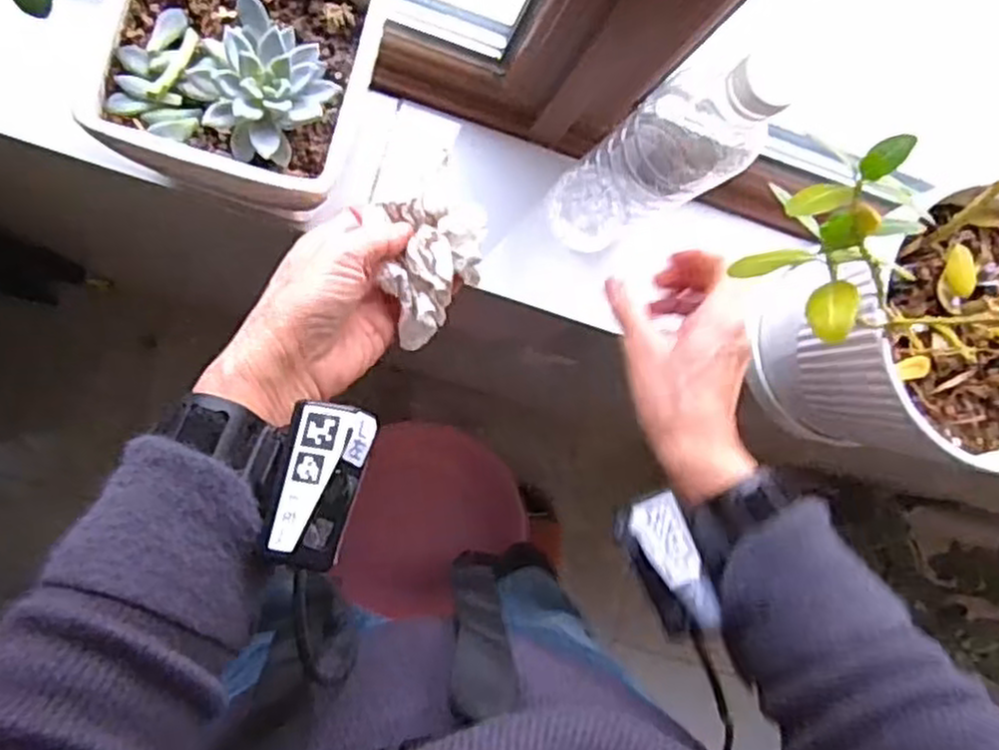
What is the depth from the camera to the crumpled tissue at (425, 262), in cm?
41.2
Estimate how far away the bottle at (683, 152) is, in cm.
47.2
